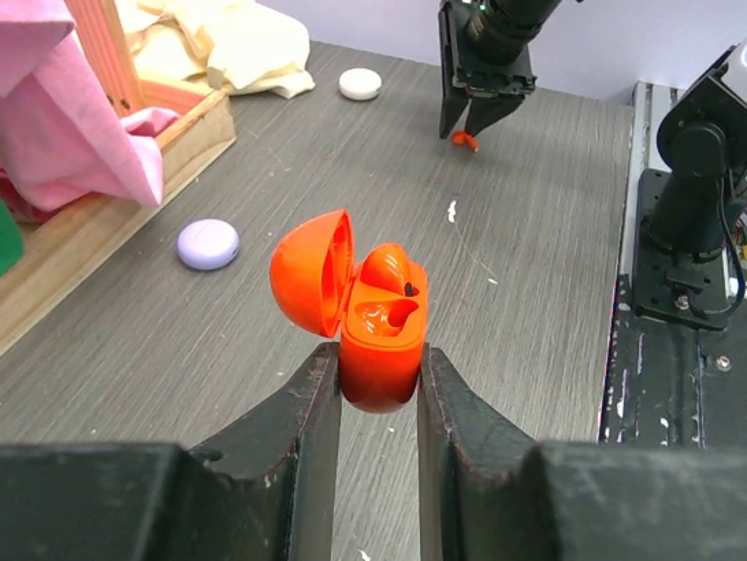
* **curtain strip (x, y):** can't see any curtain strip
* **white round puck pixel:** [360, 84]
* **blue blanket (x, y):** blue blanket not found
* **width across the lilac round disc (centimeters):** 4.8
